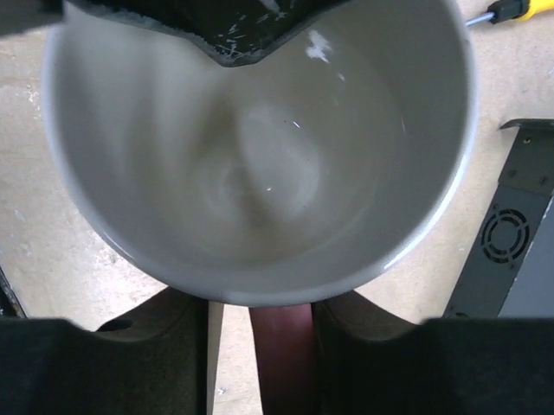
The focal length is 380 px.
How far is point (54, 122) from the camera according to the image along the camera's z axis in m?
0.070

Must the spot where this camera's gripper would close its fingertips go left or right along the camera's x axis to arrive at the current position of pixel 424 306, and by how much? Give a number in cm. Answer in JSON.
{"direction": "right", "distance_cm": 11.8}

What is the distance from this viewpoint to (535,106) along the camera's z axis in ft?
0.863

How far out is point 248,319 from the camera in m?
0.258

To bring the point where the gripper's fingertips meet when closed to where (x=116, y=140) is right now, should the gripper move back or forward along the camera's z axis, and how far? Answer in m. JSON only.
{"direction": "back", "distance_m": 0.059}

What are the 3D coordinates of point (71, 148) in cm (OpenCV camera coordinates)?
(-4.0, -1.2, 7.2)

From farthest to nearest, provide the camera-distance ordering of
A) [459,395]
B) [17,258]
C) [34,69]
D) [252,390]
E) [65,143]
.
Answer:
[252,390] → [17,258] → [34,69] → [65,143] → [459,395]

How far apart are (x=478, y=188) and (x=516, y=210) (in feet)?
0.092

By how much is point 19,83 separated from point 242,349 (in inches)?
8.43

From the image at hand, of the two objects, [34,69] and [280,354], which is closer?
[280,354]

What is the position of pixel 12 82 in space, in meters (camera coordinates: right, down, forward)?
(-0.143, -0.068, 0.196)

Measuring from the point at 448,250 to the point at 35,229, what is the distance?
10.86 inches

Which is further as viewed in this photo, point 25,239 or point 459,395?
point 25,239

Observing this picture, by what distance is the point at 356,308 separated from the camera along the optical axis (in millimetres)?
84

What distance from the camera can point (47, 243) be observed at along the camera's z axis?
0.220m

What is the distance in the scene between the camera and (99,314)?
0.237 metres

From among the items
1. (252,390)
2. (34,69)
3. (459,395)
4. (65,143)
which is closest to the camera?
(459,395)

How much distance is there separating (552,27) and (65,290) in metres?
0.356

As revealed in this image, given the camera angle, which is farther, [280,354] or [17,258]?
[17,258]

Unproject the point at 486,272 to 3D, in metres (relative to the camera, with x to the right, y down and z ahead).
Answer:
(0.144, 0.045, 0.262)

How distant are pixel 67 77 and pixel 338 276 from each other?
0.222 ft

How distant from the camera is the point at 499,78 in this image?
25.2cm

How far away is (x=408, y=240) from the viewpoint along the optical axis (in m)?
0.072

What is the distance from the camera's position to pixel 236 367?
0.266 m

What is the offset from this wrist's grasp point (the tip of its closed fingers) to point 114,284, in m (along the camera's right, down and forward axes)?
(-0.096, 0.031, 0.085)

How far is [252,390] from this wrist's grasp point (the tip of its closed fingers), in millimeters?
171
